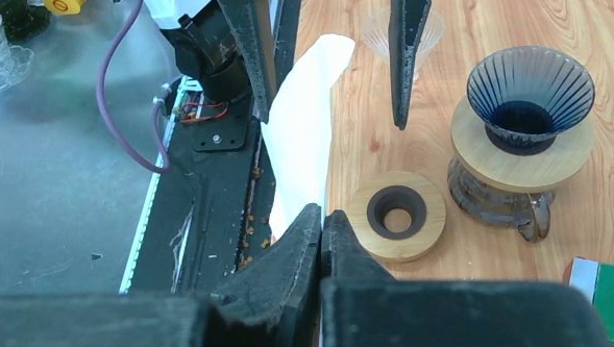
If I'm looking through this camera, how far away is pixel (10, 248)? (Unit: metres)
0.57

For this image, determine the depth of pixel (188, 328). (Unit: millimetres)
37

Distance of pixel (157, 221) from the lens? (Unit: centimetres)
54

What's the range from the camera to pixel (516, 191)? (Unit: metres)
0.36

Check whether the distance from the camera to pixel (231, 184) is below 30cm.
No.

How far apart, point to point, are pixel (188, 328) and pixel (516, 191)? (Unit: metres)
0.37

